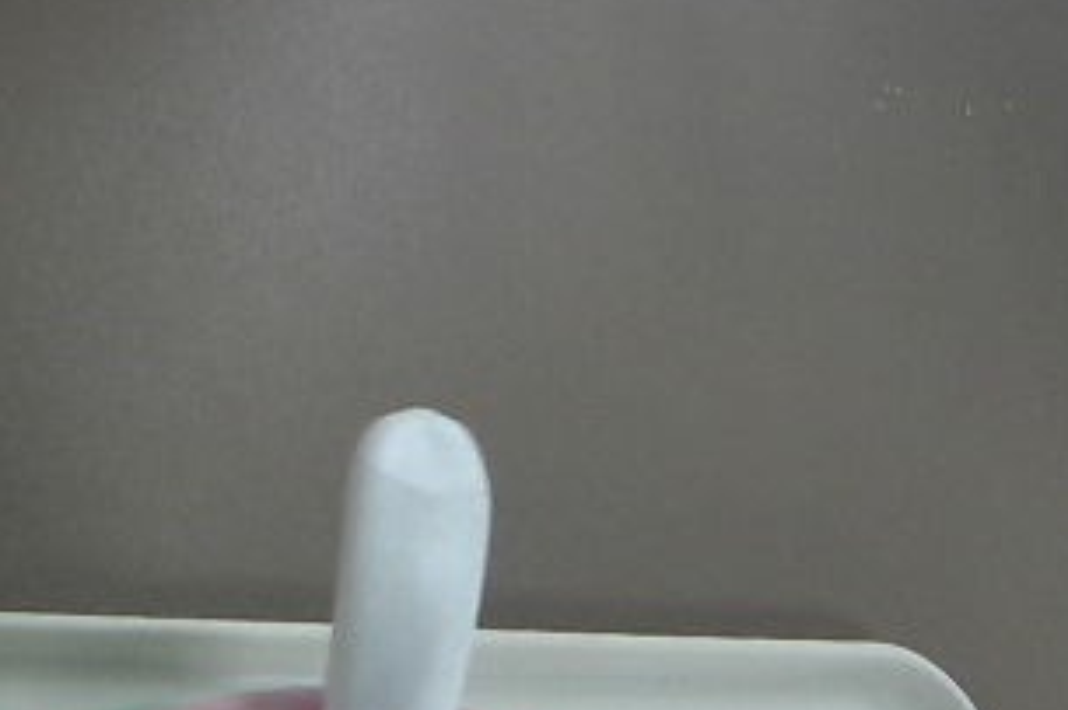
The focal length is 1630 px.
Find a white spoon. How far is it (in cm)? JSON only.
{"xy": [414, 536], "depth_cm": 17.9}
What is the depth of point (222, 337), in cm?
33.4
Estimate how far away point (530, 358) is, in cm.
36.7
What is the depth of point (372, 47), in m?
0.376
